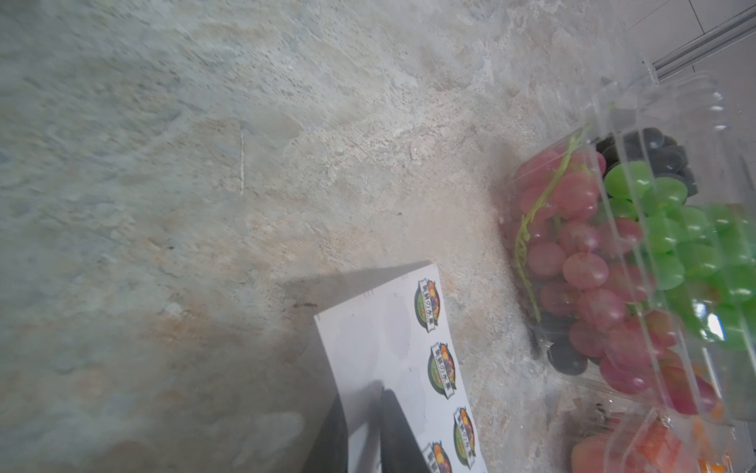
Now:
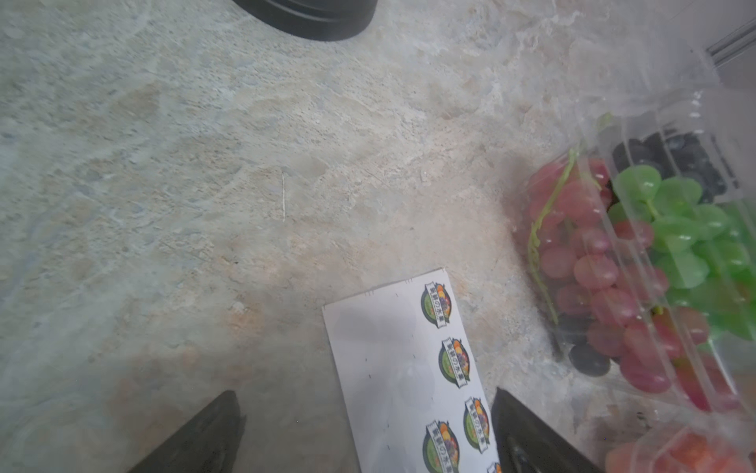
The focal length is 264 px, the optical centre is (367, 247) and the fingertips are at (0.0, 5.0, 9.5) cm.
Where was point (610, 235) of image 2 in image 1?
[600, 233]
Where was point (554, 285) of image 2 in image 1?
[539, 282]
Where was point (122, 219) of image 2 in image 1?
out of view
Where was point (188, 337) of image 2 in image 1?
[91, 356]
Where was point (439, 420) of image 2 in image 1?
[433, 442]
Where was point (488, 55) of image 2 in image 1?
[480, 27]
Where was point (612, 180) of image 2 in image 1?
[604, 175]
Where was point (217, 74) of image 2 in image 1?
out of view
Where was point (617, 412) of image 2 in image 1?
[581, 405]
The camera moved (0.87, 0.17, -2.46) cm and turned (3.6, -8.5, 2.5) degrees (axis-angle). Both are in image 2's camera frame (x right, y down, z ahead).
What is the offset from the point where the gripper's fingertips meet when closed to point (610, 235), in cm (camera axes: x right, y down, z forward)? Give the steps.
Match in image 1: (600, 233)
Lens distortion: small
With the camera's turn undone = (600, 233) rotated by (-3.6, 8.5, -2.5) degrees = (679, 236)
Parallax in x = 679 - 610 = 69 px
Pixels from centre = 679 - 367 = 312 px
Depth = (focal length × move right - pixels from centre × move ahead) / parallax = (264 × 0.87 - 312 × (-2.46)) / 69 = (229.68 - (-767.52)) / 69 = 997.2 / 69 = 14.5 cm
Right of the camera = (x - centre x) × depth / focal length = (610 - 367) × 14.5 / 264 = 13.3 cm
Down from the camera = (y - centre y) × depth / focal length = (235 - 247) × 14.5 / 264 = -0.7 cm
Offset = (right, down, depth) - fingertips = (13.3, -0.7, 14.5) - (0.0, 5.0, 9.5) = (13.3, -5.7, 5.0) cm
If I closed now, would that point be between the fingertips? no
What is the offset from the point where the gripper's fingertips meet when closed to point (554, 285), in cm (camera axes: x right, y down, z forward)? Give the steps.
Match in image 1: (539, 282)
Lens distortion: small
With the camera's turn undone = (539, 282) rotated by (-3.6, 8.5, -2.5) degrees = (606, 295)
Parallax in x = 606 - 554 = 52 px
Pixels from centre = 606 - 367 = 239 px
Depth = (focal length × move right - pixels from centre × move ahead) / parallax = (264 × 0.87 - 239 × (-2.46)) / 52 = (229.68 - (-587.94)) / 52 = 817.62 / 52 = 15.7 cm
Right of the camera ≈ 11.2 cm
Down from the camera ≈ 2.1 cm
Offset = (right, down, depth) - fingertips = (11.2, 2.1, 15.7) - (0.0, 5.0, 9.5) = (11.2, -2.9, 6.2) cm
If I closed now, would that point be between the fingertips? no
